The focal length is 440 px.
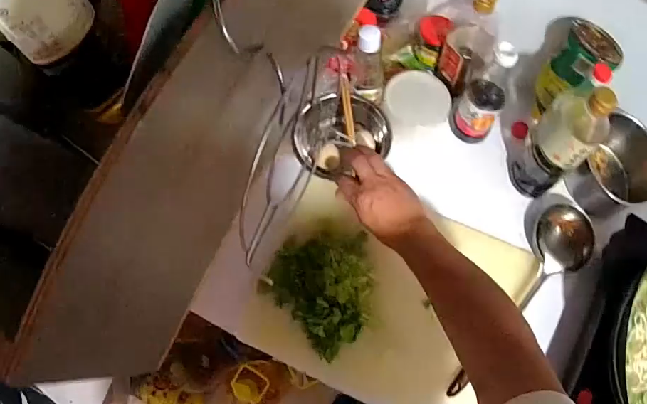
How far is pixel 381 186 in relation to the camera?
0.563 meters

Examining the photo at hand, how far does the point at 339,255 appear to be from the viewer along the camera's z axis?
0.635m

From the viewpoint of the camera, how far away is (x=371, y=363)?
0.613 metres

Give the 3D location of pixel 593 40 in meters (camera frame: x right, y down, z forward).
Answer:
(0.400, -0.245, 0.526)

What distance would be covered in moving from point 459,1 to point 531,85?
20.6cm

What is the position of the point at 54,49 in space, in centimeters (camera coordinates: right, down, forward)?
(-17.4, -10.4, 23.5)

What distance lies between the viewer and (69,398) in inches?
38.25

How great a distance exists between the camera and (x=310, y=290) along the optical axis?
61.4 cm

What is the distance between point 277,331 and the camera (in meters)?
0.633

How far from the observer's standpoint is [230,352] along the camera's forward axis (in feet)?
3.973

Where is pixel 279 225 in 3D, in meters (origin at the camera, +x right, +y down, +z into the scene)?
(-0.069, 0.036, 0.686)

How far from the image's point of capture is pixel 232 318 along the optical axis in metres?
0.647

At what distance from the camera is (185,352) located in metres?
1.075
